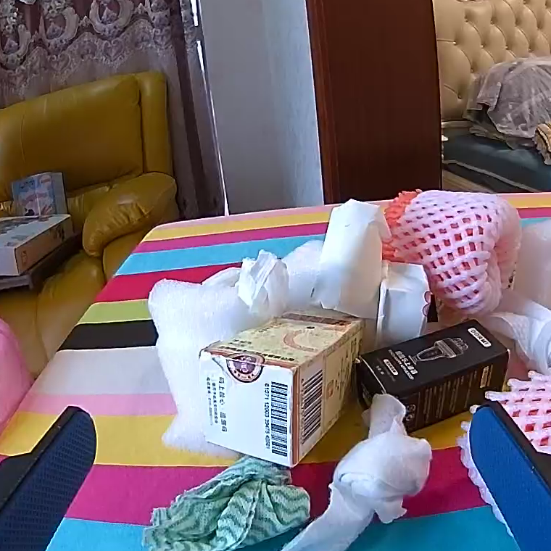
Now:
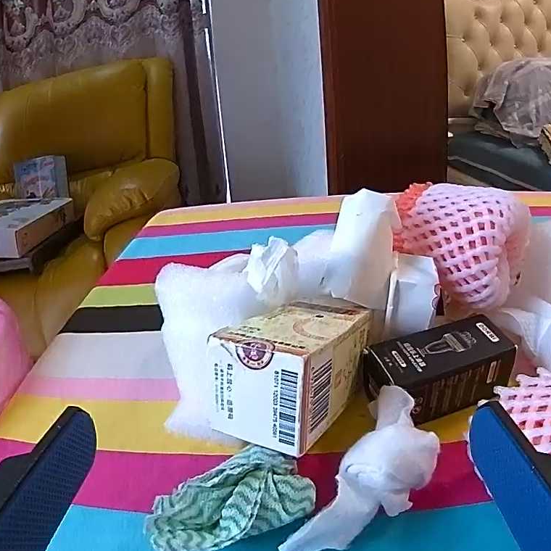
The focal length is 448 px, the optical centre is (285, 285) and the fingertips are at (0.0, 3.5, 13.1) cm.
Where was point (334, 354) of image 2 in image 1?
[325, 365]
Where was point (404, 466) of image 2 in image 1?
[396, 474]
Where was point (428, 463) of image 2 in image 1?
[421, 470]
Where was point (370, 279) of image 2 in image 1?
[359, 289]
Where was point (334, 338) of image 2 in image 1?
[324, 349]
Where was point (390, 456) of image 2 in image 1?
[382, 464]
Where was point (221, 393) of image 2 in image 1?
[214, 406]
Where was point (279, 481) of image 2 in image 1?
[274, 492]
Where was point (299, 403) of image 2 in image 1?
[290, 414]
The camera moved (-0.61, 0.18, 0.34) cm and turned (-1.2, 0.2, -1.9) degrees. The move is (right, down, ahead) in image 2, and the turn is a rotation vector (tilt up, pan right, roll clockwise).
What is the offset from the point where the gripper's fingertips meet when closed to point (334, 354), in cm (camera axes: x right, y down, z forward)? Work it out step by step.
Match in image 1: (325, 365)
Lens distortion: small
With the camera's turn undone = (325, 365) rotated by (1.2, -0.2, 1.9) degrees = (321, 357)
Disparity in x = 321 − 334 = -13 px
Pixels from centre = 321 − 285 = 36 px
Depth = (focal length × move right − pixels from centre × move ahead) ÷ disparity = (448 × (-0.61) − 36 × 0.34) ÷ (-13) = (-273.28 − 12.24) ÷ (-13) = -285.52 ÷ (-13) = 22.0 cm
Right of the camera = (x − centre x) × depth ÷ focal length = (334 − 285) × 22.0 ÷ 448 = 2.4 cm
Down from the camera = (y − centre y) × depth ÷ focal length = (354 − 285) × 22.0 ÷ 448 = 3.4 cm
From the fingertips = (right, down, depth) − fingertips = (2.4, 3.4, 22.0) − (0.0, 3.5, 13.1) = (2.4, -0.1, 8.9) cm
Between the fingers? no
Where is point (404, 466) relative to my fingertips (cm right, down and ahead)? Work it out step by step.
Match in image 1: (396, 474)
Lens distortion: large, but it has little effect on this depth
With the camera's turn undone = (396, 474) rotated by (1.2, -0.2, 1.9) degrees = (387, 466)
Disparity in x = 387 − 404 = -17 px
Pixels from centre = 387 − 285 = 102 px
Depth = (focal length × move right − pixels from centre × move ahead) ÷ disparity = (448 × (-0.61) − 102 × 0.34) ÷ (-17) = (-273.28 − 34.68) ÷ (-17) = -307.96 ÷ (-17) = 18.1 cm
Right of the camera ≈ 5.2 cm
Down from the camera ≈ 8.0 cm
From the fingertips = (right, down, depth) − fingertips = (5.2, 8.0, 18.1) − (0.0, 3.5, 13.1) = (5.2, 4.5, 5.0) cm
Between the fingers? no
